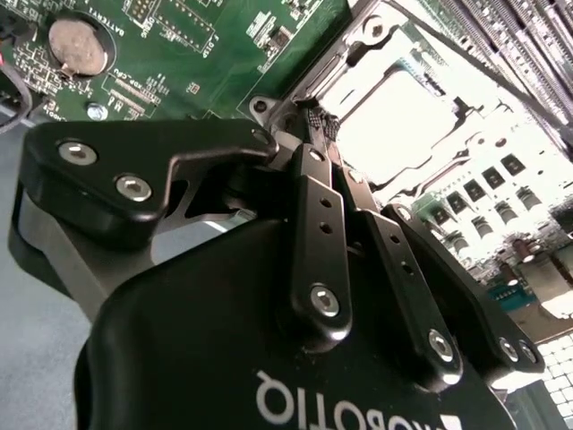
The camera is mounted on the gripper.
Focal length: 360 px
Q: The cpu cover at (x=345, y=67) and the surface at (x=30, y=186): which is further from the camera?
A: The cpu cover at (x=345, y=67), by depth.
Q: The surface at (x=503, y=357) and the surface at (x=148, y=353): which is further from the camera?
A: The surface at (x=503, y=357), by depth.
Q: The surface at (x=361, y=187) and the surface at (x=368, y=364): which is further from the camera?
A: The surface at (x=361, y=187), by depth.
Q: The surface at (x=292, y=268) and the surface at (x=388, y=144): which is further from the camera?
A: The surface at (x=388, y=144), by depth.
Q: The cpu cover at (x=345, y=67) and the surface at (x=361, y=187): distance in mm?
A: The distance is about 45 millimeters.
